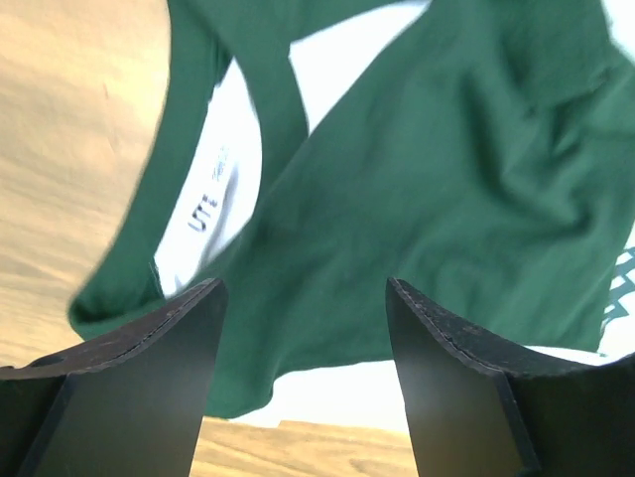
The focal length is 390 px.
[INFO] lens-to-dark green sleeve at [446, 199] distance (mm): 209
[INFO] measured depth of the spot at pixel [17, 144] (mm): 196
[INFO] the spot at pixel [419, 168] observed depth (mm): 208
